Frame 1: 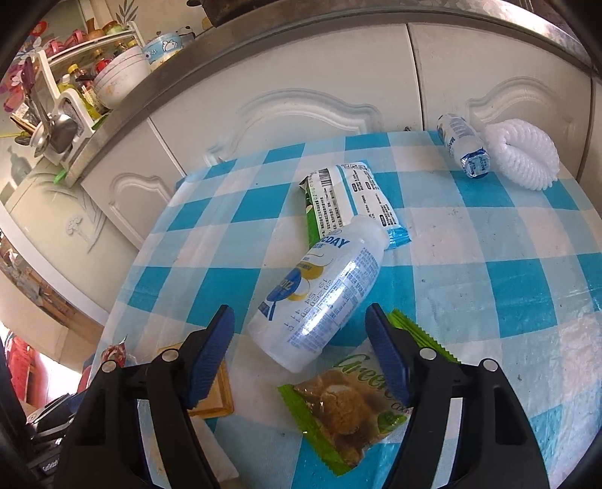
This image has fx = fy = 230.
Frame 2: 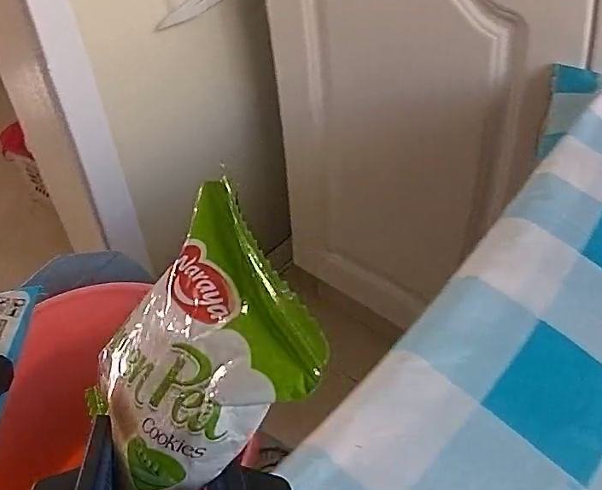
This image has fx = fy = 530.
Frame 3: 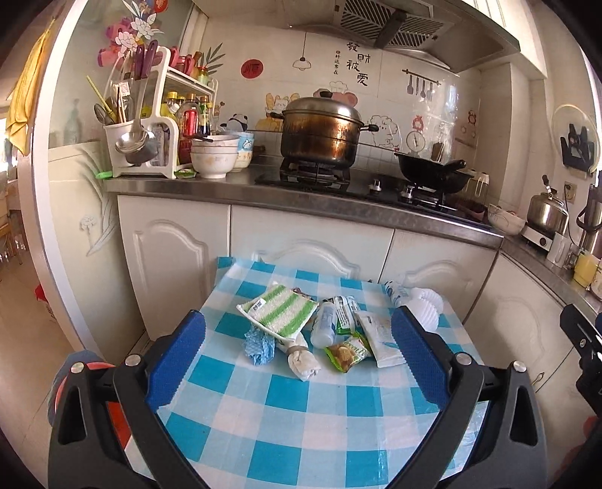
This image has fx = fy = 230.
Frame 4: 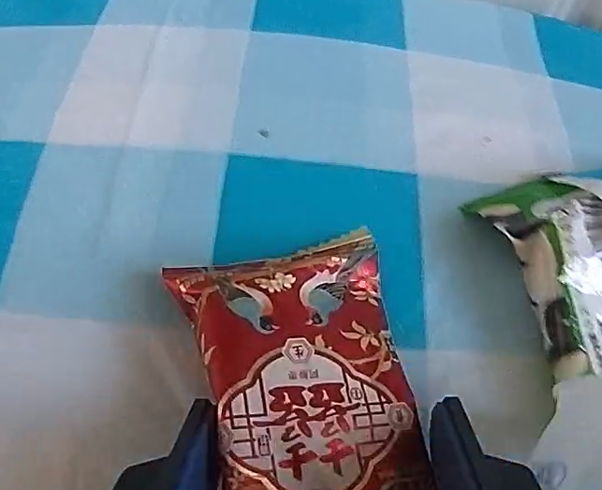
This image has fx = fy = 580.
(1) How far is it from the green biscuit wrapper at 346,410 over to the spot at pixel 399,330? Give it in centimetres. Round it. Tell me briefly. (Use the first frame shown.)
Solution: Looks like 4 centimeters.
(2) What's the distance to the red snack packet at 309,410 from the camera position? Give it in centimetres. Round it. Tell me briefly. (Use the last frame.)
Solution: I'd say 11 centimeters.
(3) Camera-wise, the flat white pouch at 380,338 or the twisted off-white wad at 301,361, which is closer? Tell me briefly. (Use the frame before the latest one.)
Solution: It looks like the twisted off-white wad is nearer.
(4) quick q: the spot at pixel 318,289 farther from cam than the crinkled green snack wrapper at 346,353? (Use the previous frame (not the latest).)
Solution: yes
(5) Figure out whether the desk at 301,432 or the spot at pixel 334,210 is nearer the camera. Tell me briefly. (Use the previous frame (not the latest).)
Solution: The desk at 301,432 is nearer the lens.
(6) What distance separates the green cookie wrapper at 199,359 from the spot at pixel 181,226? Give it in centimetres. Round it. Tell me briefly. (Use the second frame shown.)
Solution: I get 75 centimeters.
